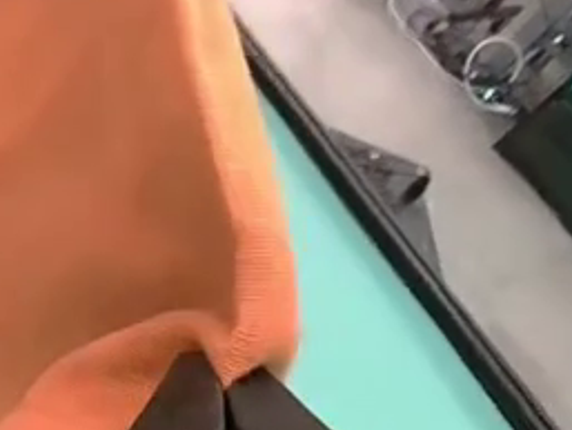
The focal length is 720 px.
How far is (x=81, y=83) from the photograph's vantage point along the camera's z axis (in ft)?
0.473

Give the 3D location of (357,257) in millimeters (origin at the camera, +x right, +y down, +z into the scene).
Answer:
(49, 32, 550)

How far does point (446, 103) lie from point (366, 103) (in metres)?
0.407

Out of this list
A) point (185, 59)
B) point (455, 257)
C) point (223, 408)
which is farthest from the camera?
point (455, 257)

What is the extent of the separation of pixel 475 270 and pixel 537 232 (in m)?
0.425

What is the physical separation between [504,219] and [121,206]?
7.949 feet

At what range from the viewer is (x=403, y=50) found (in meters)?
2.826

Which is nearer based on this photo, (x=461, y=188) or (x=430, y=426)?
(x=430, y=426)

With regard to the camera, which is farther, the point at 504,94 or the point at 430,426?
the point at 504,94

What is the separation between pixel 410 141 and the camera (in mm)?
2454

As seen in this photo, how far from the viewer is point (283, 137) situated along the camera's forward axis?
594 millimetres

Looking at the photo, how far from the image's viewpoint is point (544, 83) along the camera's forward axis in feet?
9.325

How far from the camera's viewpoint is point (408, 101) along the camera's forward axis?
102.66 inches

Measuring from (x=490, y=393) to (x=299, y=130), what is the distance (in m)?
0.245

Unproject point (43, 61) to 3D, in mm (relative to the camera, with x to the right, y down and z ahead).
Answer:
(-52, -34, 151)

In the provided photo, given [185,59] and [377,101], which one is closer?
[185,59]

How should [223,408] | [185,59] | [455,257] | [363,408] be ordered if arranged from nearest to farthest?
[223,408], [185,59], [363,408], [455,257]

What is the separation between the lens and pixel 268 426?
0.079 meters

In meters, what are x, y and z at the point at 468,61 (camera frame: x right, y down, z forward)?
(0.645, -0.559, 2.880)

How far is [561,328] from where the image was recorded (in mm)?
2254

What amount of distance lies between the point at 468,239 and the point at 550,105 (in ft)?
2.158

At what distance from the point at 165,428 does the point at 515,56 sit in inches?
117.70

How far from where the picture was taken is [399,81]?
8.714 ft
